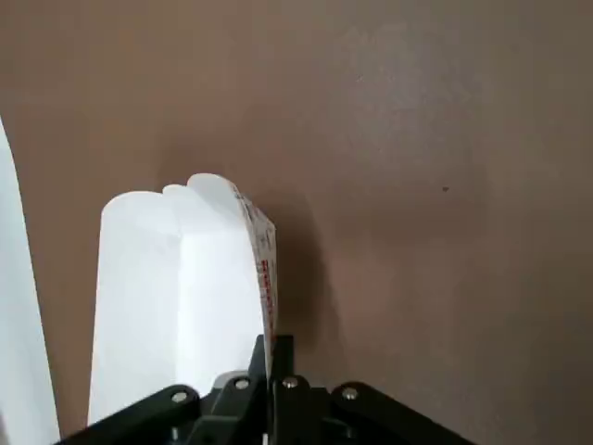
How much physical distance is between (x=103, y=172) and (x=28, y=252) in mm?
108

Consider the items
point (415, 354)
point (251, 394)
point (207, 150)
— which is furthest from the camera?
point (207, 150)

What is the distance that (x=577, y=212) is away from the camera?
15.6cm

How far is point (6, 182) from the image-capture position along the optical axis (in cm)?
28.8

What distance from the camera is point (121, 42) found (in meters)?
0.231

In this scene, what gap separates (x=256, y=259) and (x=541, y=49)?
152 mm

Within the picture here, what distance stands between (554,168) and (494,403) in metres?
0.116

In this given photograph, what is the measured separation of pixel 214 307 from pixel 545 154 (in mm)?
175

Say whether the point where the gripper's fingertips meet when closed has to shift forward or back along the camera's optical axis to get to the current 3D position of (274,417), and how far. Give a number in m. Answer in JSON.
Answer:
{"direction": "back", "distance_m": 0.068}

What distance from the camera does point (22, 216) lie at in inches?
11.25

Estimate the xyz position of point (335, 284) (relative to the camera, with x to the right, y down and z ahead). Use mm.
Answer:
(21, 33, 197)

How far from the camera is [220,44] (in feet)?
0.677

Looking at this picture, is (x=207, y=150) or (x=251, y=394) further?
(x=207, y=150)

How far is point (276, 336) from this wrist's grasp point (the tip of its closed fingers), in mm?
13

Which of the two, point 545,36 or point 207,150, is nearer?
point 545,36

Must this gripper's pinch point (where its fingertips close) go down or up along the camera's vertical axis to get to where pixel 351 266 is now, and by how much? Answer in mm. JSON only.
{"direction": "up", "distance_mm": 32}

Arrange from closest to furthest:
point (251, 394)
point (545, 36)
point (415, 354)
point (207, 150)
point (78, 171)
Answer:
point (251, 394), point (545, 36), point (415, 354), point (207, 150), point (78, 171)

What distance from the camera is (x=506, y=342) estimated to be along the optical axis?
0.560 feet

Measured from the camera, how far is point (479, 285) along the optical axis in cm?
17.2

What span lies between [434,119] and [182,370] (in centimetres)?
18.2

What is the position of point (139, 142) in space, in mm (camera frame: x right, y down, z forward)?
(-104, -54, 234)

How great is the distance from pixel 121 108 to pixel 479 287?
9.42 inches

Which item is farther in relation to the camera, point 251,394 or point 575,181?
point 575,181

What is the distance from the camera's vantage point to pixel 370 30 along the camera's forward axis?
7.00 inches

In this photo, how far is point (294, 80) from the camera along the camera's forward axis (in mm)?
194

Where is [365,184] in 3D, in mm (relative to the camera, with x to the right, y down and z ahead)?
(35, -21, 186)

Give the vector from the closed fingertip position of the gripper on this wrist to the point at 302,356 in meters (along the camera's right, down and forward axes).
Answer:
(0.011, 0.022, 0.052)
